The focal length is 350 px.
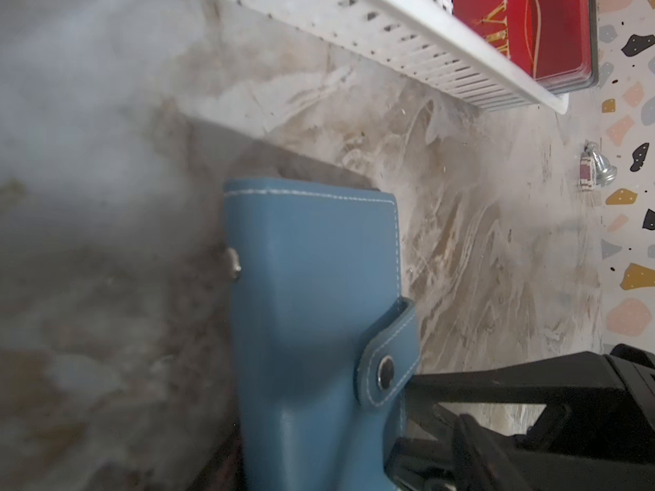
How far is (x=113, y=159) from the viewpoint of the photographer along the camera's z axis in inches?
3.11

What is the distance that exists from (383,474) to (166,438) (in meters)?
0.069

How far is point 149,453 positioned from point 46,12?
0.087 metres

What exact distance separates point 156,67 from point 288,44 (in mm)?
42

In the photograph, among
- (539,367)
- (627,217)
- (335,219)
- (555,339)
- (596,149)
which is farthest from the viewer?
(627,217)

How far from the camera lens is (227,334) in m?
0.096

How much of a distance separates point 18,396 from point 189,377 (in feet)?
0.101

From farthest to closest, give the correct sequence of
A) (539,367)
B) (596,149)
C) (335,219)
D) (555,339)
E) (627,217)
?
(627,217), (596,149), (555,339), (539,367), (335,219)

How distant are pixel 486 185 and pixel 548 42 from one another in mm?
79

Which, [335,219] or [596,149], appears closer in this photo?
[335,219]

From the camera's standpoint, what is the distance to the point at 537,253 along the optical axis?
0.278 metres

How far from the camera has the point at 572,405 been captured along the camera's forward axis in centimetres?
12.2

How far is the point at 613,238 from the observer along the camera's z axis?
1.793 feet

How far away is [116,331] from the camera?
7.9cm

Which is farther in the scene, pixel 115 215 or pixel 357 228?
pixel 357 228

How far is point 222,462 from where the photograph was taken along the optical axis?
0.079 metres

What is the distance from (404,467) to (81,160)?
0.393 ft

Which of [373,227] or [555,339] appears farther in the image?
[555,339]

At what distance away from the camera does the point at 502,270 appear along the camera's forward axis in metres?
0.227

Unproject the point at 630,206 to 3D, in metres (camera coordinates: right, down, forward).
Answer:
(0.491, -0.059, 0.531)

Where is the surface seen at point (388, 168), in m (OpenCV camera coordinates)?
(0.026, -0.029, 0.143)

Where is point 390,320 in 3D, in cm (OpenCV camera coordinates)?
(2.2, 2.4, 12.0)

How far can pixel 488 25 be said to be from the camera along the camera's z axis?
0.165 m
